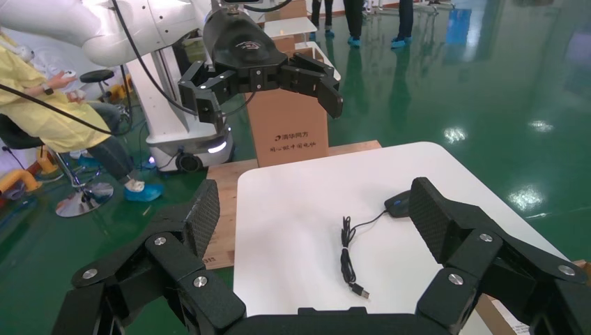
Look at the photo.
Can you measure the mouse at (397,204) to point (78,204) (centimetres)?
~230.3 cm.

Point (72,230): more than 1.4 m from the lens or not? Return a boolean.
True

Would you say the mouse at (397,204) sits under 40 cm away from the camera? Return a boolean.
False

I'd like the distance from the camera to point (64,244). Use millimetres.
~1852 mm.

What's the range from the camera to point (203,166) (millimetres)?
~2267 mm.

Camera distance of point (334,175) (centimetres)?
~76.2 cm.

